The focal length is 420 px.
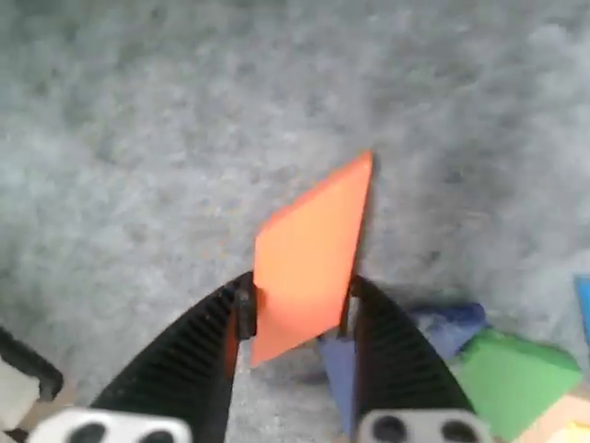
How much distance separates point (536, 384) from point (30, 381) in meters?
0.162

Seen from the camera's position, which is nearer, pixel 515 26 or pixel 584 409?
pixel 515 26

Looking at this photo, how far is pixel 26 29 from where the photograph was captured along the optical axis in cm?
9.2

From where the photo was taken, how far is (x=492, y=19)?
0.284ft

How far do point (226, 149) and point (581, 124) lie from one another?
0.273 ft

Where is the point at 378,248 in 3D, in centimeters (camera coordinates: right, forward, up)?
(2.5, 11.6, -0.9)

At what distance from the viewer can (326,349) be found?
124 millimetres

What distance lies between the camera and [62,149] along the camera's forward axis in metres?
0.106

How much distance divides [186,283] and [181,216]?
2.3 cm

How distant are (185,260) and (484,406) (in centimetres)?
10.0

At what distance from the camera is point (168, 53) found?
0.093 metres

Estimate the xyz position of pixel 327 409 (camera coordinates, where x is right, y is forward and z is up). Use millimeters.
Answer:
(14, 152, -69)

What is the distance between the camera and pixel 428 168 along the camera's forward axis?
104 millimetres

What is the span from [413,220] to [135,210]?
0.075 metres

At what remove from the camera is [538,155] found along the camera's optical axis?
10.1cm

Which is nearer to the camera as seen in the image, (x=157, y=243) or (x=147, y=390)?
(x=147, y=390)

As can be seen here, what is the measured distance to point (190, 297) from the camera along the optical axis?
12.8 centimetres

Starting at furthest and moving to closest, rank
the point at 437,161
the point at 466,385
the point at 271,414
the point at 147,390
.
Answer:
the point at 271,414 → the point at 466,385 → the point at 437,161 → the point at 147,390

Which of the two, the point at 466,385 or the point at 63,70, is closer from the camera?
the point at 63,70

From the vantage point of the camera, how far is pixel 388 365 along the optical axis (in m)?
0.090

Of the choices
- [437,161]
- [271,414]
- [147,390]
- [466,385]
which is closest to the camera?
[147,390]

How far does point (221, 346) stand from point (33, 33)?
8.1 centimetres

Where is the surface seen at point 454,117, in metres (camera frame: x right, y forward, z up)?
(0.038, 0.097, 0.023)
